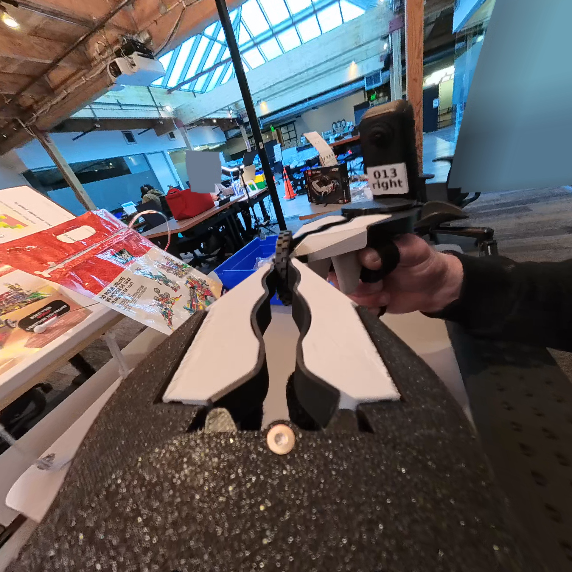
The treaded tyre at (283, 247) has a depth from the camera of 14cm.
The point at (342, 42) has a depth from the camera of 499cm.
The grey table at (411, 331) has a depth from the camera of 39cm.
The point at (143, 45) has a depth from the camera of 347cm.
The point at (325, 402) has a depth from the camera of 7cm.
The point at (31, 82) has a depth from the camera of 403cm.
